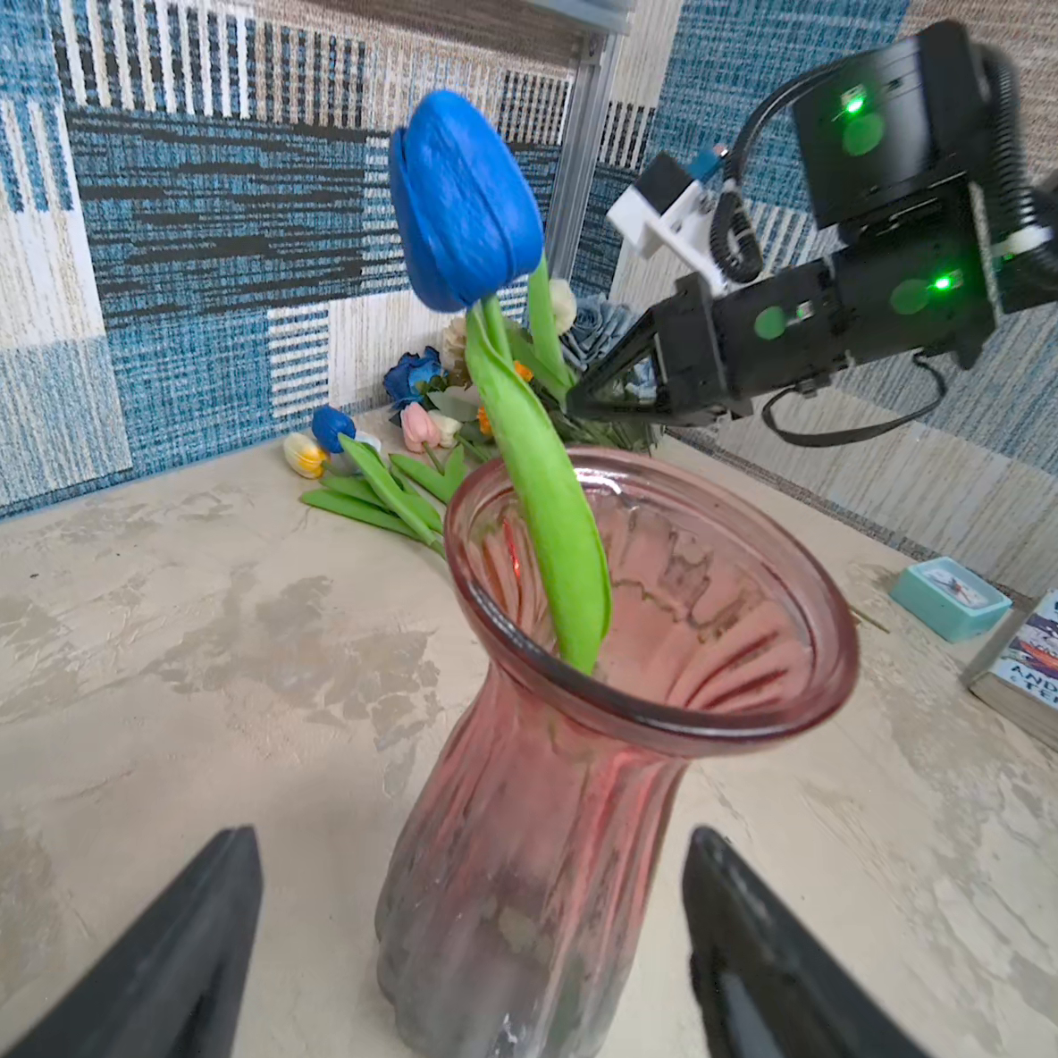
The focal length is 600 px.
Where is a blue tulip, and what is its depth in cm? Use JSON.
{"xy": [466, 206], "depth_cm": 12.5}
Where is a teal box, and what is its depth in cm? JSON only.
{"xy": [942, 593], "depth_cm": 50.2}
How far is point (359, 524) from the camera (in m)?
0.502
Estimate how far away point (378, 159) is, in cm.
58.3
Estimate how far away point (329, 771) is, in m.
0.328
